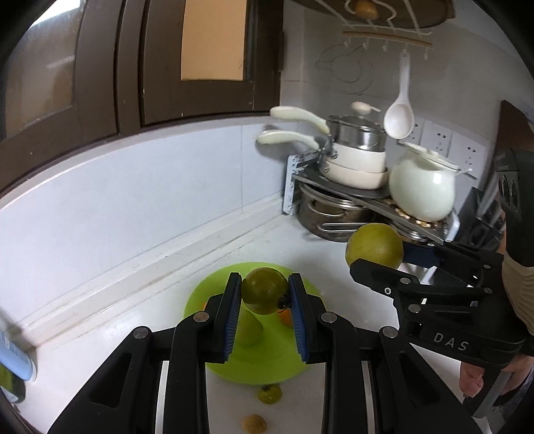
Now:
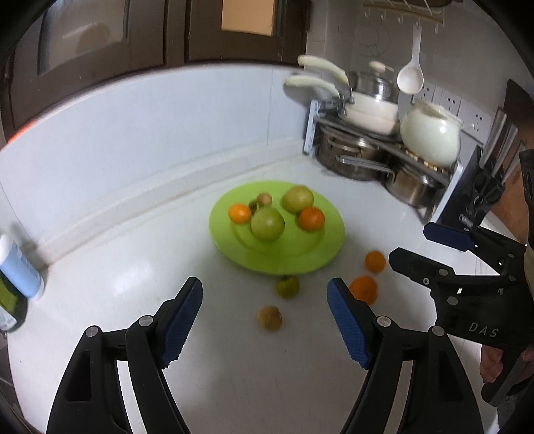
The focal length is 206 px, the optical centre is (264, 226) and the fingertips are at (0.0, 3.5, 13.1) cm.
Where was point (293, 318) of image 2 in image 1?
[277, 421]
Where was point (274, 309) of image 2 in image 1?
[257, 418]
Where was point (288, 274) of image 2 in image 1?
[269, 384]
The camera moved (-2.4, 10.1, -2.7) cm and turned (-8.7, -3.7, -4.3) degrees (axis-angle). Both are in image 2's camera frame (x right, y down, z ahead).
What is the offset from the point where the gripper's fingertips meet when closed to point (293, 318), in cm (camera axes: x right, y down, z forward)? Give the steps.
In image 1: (277, 421)
Lens distortion: too large to triangulate
Estimated depth: about 23.1 cm
Right of the camera: about 3.5 cm
Down from the camera: about 11.3 cm
From the fingertips = (right, down, depth) - fingertips = (3.5, 11.3, 23.1) - (0.0, 3.5, 13.1) = (3.5, 7.8, 10.0) cm
Would closing now pinch that exact spot? no
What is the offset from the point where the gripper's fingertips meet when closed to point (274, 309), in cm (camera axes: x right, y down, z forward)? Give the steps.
In image 1: (257, 418)
Lens distortion: too large to triangulate
Estimated depth: about 21.6 cm
Right of the camera: about 1.1 cm
Down from the camera: about 9.3 cm
From the fingertips = (right, down, depth) - fingertips = (1.1, 9.3, 21.6) - (0.0, 3.5, 13.1) = (1.1, 5.8, 8.5) cm
Would closing now pinch that exact spot? no
